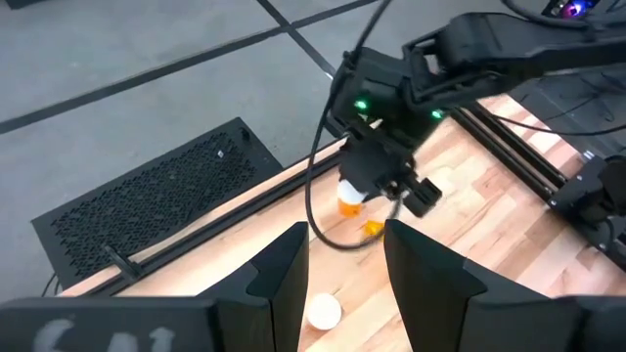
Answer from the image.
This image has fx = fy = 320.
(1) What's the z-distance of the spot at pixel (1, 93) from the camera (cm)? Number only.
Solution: 161.1
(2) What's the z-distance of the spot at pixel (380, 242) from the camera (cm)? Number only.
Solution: 56.0
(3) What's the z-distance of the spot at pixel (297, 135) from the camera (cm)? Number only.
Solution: 169.5
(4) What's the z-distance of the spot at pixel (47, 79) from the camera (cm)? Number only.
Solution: 169.1
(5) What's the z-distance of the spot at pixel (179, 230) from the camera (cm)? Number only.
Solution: 51.5
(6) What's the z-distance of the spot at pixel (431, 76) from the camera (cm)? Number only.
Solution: 30.9
